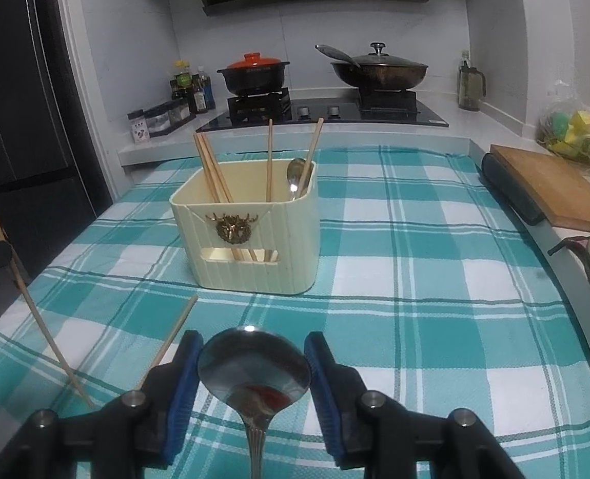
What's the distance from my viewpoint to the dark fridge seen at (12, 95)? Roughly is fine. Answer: 0.70 m.
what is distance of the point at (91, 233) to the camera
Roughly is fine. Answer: 0.55 m.
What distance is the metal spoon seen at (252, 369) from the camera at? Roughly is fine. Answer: 0.10 m.
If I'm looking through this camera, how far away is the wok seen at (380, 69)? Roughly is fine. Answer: 0.78 m.
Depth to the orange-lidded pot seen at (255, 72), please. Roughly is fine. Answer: 0.90 m.
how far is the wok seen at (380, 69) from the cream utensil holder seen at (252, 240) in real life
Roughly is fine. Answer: 0.73 m.
